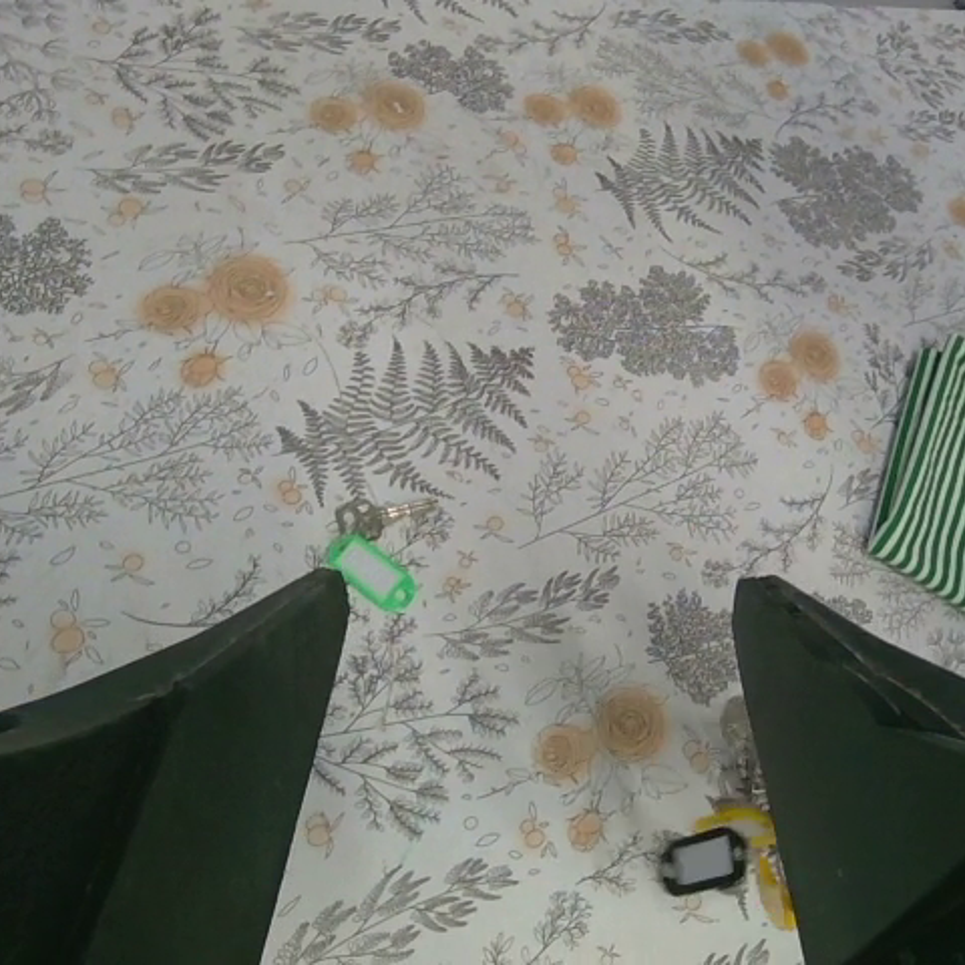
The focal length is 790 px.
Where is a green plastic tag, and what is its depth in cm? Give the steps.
Pixel: (370, 571)
Opposite edges: (335, 543), (409, 601)
Span in the image = √((409 − 335)² + (601 − 543)²) = 94 px
Actual span ≈ 4.7 cm
Depth = focal length × actual span ÷ span in the image = 790 × 4.7 ÷ 94 = 39.5 cm
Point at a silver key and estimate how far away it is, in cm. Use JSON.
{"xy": [364, 521], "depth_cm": 40.1}
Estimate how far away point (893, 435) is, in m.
0.536
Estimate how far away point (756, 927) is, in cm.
39.1
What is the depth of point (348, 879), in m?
0.344
